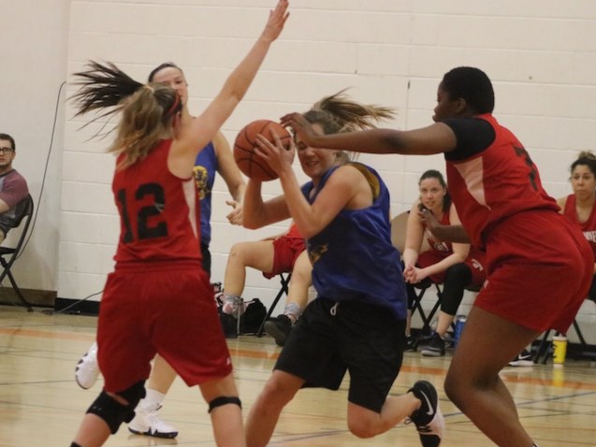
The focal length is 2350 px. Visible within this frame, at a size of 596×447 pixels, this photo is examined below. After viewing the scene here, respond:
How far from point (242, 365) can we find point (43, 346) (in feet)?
5.39

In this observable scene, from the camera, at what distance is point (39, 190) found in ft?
74.5

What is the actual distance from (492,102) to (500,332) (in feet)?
2.86

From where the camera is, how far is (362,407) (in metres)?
8.09

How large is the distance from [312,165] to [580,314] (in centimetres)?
1181

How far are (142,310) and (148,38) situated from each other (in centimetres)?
1489

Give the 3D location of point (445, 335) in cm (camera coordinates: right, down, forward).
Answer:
(119, 90, 1900)

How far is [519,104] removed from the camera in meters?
20.1

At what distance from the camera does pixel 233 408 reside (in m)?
7.10

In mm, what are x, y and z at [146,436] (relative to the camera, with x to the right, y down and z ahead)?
(-684, 960, 10621)

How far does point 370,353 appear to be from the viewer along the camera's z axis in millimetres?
8016

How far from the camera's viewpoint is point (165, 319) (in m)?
7.04

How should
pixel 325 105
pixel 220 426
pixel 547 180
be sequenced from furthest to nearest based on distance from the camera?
pixel 547 180, pixel 325 105, pixel 220 426

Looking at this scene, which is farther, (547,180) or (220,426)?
(547,180)

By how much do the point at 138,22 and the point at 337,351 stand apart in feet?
45.8

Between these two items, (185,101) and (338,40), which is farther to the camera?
(338,40)

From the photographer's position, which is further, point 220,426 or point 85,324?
point 85,324

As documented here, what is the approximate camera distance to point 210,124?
725cm

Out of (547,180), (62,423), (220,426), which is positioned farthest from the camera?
(547,180)

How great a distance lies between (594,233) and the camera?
61.0ft

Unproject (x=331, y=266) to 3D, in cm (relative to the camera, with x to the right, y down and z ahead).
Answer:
(12, 15, 814)

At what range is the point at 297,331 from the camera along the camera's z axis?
323 inches

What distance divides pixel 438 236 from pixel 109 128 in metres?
14.1
